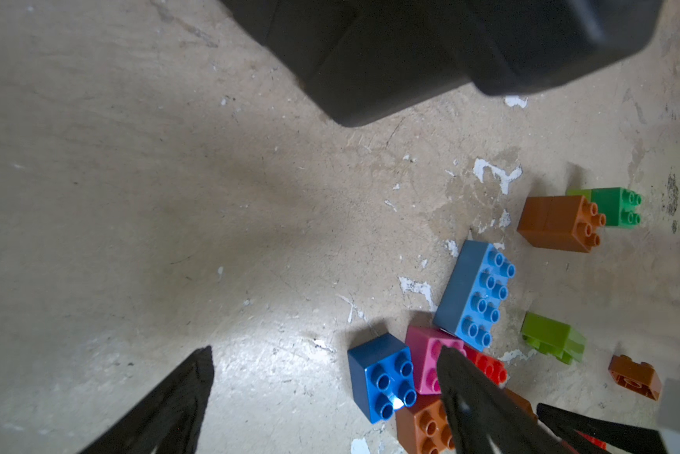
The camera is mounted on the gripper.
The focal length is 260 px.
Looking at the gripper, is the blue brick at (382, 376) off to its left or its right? right
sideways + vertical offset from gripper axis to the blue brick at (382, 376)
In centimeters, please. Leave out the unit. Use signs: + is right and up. [2.9, -4.9]
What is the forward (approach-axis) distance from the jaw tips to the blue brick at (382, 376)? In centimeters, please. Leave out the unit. 2.8
